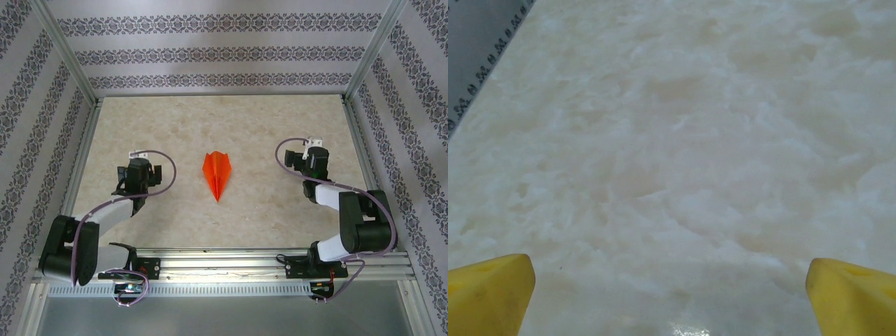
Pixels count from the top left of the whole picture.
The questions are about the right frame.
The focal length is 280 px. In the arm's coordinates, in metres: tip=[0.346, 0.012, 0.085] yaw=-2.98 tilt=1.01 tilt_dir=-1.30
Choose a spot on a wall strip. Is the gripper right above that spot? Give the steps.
Wall strip: at (479, 42)
Spot straight below the gripper: (690, 296)
Offset right in the picture ≈ -0.267 m
Offset up in the picture ≈ 0.307 m
Picture right, in the arm's axes = (cos(yaw), sin(yaw)) = (cos(-2.98), sin(-2.98)) = (-0.987, -0.161)
Picture up, in the arm's axes = (-sin(yaw), cos(yaw)) = (0.161, -0.987)
Move = offset right × picture right + offset up × picture up = -0.267 × (-0.987, -0.161) + 0.307 × (0.161, -0.987) = (0.313, -0.260) m
New position = tip + move = (0.346, 0.012) + (0.313, -0.260) = (0.659, -0.248) m
Distance to move = √(0.313² + (-0.260)²) = 0.407 m
Lined up (within 0.02 m)? 0.407 ≥ 0.02, so no
